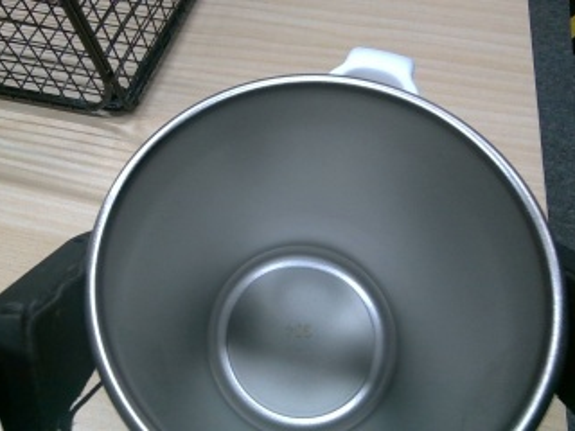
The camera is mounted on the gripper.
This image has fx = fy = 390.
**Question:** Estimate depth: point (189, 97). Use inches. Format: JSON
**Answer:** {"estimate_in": 8.8}

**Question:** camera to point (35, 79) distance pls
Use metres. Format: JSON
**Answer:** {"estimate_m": 0.224}

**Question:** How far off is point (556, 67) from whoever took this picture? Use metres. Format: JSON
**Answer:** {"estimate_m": 1.103}

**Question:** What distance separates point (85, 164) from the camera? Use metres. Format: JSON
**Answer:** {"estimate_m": 0.203}

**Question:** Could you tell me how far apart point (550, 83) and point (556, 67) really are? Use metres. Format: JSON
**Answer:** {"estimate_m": 0.068}

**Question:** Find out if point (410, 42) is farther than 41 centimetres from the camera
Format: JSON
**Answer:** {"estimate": false}

